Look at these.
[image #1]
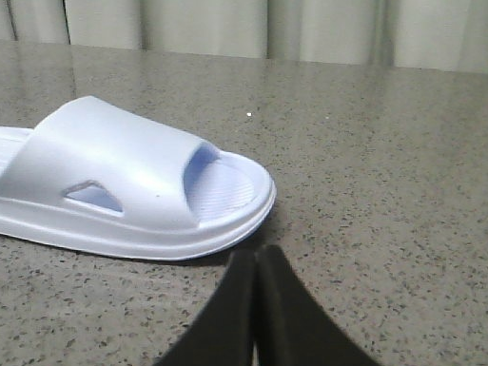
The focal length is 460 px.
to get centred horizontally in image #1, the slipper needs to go right.
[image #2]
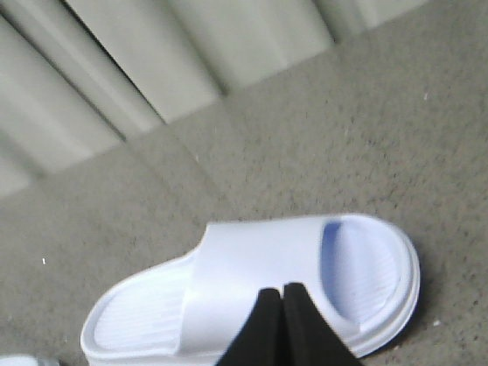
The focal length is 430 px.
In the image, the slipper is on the left.
